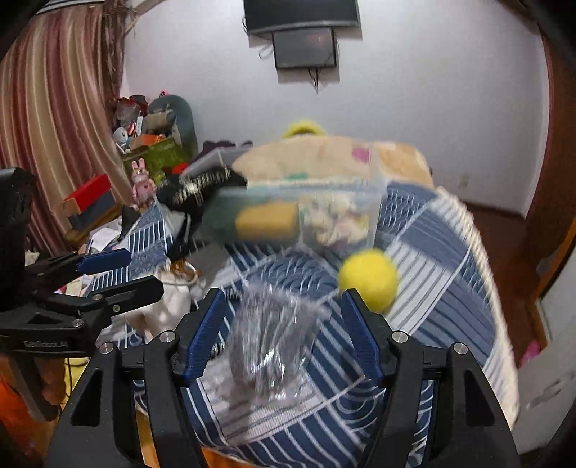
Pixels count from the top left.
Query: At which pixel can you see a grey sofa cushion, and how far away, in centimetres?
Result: Not visible.
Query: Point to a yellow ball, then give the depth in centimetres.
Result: (368, 280), 15.0cm
